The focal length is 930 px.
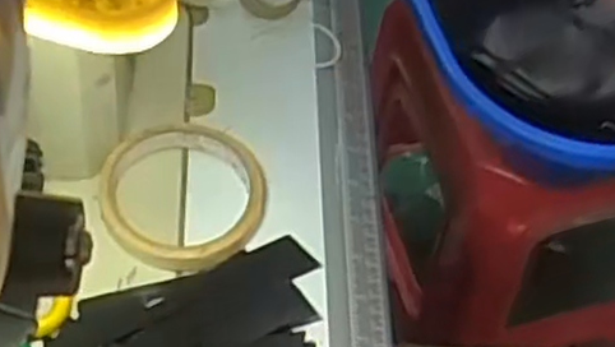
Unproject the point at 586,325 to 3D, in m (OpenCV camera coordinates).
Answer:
(0.322, 0.176, 1.061)

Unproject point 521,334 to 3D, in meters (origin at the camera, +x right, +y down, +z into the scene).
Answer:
(0.244, 0.184, 1.050)

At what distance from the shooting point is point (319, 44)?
60.5cm

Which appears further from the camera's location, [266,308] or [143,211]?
[143,211]

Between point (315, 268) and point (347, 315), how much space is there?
1.24 inches

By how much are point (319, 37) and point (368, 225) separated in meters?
0.138

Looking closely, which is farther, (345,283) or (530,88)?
(530,88)

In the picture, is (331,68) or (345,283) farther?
(331,68)

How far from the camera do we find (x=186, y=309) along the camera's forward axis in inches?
19.30

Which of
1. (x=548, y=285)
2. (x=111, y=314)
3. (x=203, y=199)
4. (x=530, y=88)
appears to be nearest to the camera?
(x=111, y=314)

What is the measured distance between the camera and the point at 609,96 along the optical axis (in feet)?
2.275

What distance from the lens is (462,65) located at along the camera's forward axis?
0.714m

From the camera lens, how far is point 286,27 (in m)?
0.619

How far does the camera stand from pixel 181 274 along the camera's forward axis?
504 millimetres

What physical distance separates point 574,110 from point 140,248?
0.362 metres

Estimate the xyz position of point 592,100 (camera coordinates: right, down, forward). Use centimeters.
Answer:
(21.4, -5.5, 69.7)

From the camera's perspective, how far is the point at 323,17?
623 mm

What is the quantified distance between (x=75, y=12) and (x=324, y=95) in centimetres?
36.8

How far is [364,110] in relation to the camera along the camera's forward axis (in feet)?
1.964

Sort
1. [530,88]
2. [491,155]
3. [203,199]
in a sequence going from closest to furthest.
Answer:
[203,199] → [530,88] → [491,155]

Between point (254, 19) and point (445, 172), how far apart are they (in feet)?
1.222

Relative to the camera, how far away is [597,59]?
0.701 meters

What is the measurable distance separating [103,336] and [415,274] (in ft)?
1.835
